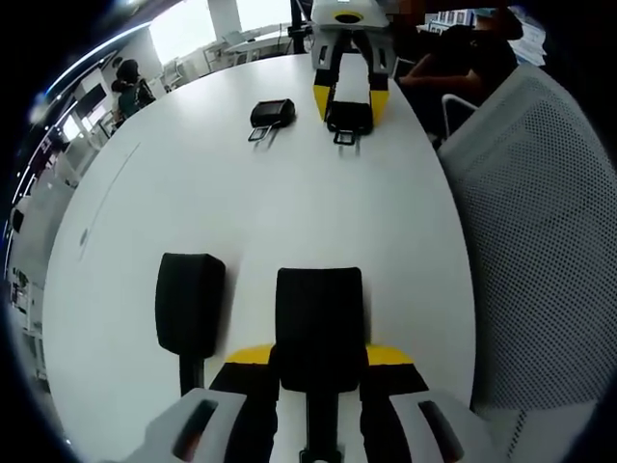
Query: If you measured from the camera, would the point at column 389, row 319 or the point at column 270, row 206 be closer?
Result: the point at column 389, row 319
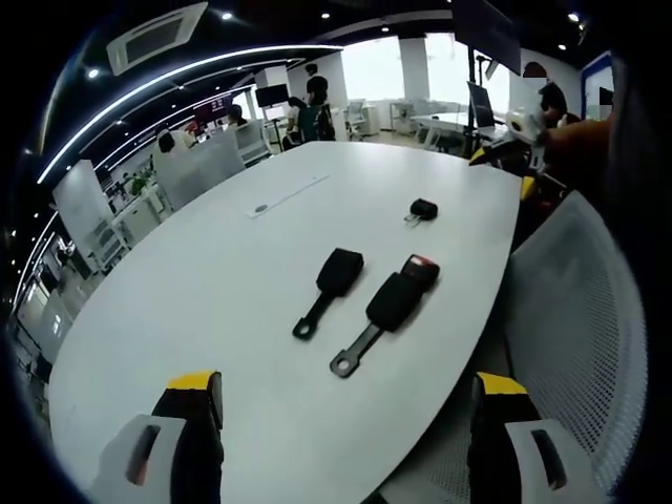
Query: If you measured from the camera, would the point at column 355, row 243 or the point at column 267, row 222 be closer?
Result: the point at column 355, row 243
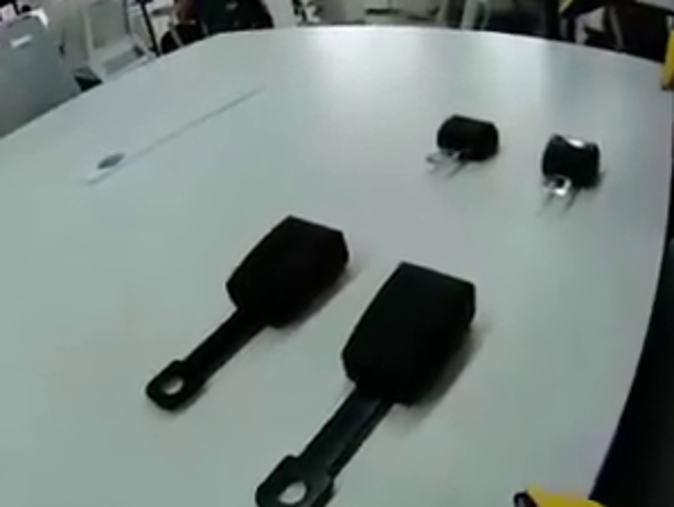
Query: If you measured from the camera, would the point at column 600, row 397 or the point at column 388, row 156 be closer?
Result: the point at column 600, row 397
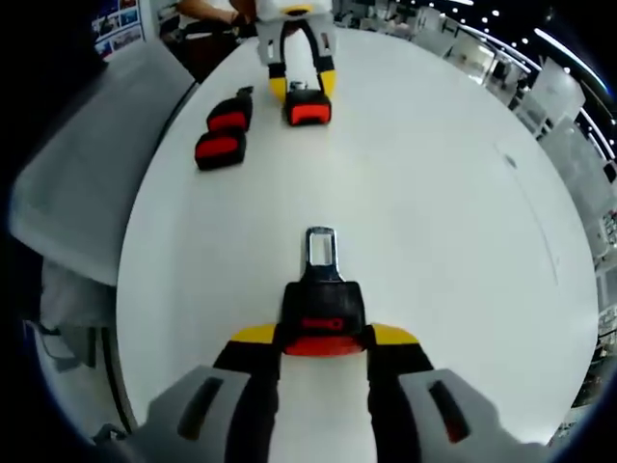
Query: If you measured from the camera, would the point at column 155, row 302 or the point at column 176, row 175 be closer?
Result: the point at column 155, row 302
